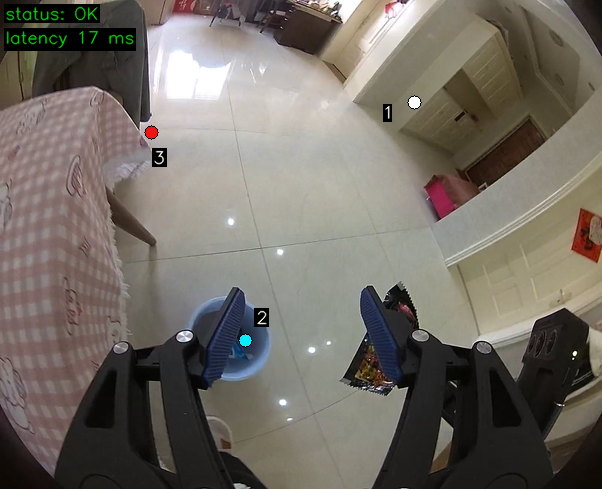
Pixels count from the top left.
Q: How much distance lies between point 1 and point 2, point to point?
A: 3.03 m
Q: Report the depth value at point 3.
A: 1.02 m
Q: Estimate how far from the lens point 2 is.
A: 0.74 m
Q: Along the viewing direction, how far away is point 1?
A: 2.34 m
